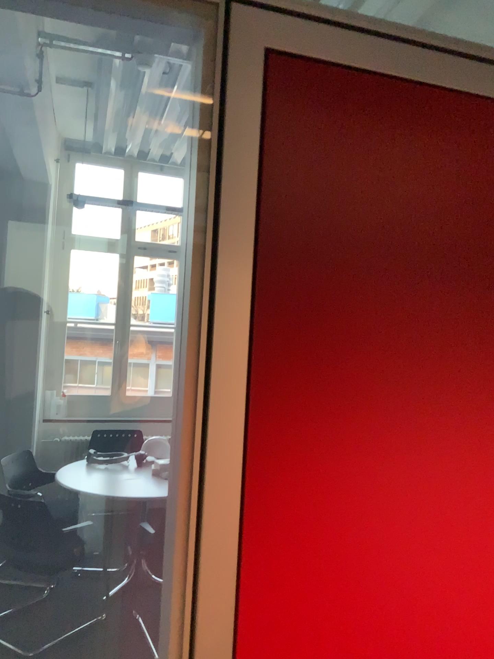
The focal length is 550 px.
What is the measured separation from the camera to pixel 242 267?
0.70m

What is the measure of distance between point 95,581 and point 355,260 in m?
3.60

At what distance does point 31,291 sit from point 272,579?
4651 millimetres

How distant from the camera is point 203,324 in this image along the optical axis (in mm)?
694

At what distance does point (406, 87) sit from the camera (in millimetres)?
787

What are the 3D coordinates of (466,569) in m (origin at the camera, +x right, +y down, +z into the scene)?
(0.33, 0.36, 0.81)

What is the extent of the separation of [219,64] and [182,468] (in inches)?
20.6

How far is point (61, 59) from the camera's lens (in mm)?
3447

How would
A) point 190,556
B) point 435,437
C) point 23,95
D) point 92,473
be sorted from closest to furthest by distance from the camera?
point 190,556, point 435,437, point 23,95, point 92,473

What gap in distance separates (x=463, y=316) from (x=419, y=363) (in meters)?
0.10

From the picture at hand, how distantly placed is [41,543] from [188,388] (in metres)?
2.91

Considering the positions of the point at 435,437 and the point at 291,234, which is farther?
the point at 435,437

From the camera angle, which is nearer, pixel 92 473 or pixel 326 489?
pixel 326 489

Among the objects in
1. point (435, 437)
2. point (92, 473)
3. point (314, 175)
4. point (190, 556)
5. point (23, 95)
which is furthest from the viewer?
point (92, 473)

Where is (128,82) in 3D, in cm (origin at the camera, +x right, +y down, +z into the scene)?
(-81, -166, 377)

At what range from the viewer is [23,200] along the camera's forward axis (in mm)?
4688

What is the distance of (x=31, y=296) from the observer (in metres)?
4.89

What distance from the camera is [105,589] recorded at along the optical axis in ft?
11.7

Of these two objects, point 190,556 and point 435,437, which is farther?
point 435,437

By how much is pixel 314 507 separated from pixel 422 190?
18.6 inches

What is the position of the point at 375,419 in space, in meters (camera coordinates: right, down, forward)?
(0.18, 0.14, 0.76)

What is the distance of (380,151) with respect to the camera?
77 cm

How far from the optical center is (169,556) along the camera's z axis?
2.31 feet
